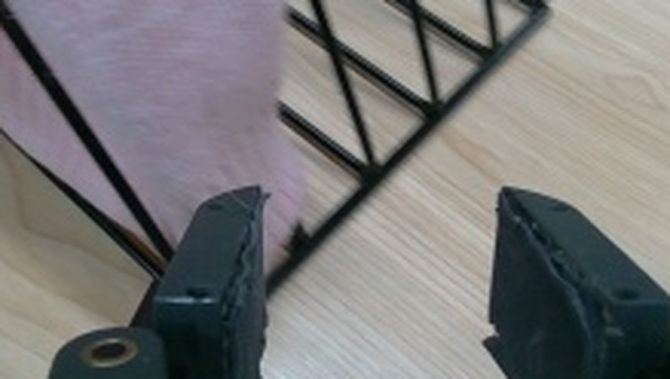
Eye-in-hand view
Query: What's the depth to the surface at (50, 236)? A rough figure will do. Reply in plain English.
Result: Maybe 19 centimeters.
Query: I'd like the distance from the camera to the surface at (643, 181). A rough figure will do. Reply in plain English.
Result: It's about 21 centimeters away.
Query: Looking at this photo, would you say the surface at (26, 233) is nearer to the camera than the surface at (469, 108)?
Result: Yes
